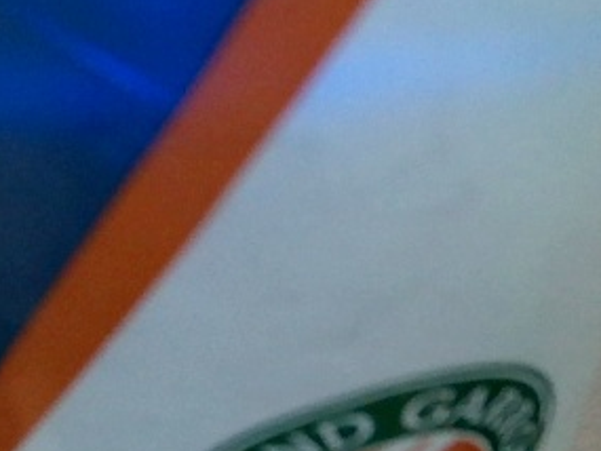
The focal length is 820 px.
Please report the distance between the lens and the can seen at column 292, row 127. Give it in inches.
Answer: approximately 2.0 inches
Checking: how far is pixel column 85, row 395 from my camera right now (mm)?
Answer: approximately 63 millimeters
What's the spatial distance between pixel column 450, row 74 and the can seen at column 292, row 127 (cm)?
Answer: approximately 1.1 centimeters
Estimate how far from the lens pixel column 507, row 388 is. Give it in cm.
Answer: approximately 7.7 centimeters
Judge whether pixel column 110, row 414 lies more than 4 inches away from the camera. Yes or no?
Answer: no
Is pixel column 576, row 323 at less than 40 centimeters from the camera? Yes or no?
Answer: yes
